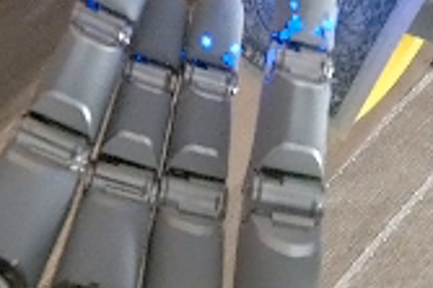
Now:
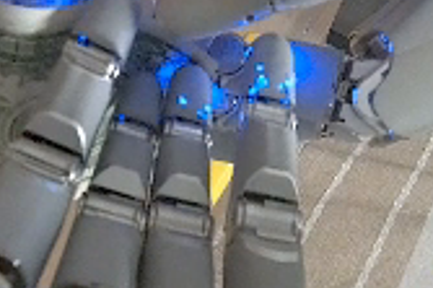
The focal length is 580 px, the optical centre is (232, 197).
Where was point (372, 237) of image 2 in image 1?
out of view
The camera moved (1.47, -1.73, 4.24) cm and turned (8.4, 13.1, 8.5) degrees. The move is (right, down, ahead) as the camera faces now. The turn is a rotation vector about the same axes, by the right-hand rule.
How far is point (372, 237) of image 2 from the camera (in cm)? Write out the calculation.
In image 1: out of view, so can't triangulate
Depth by eye: about 93.5 cm
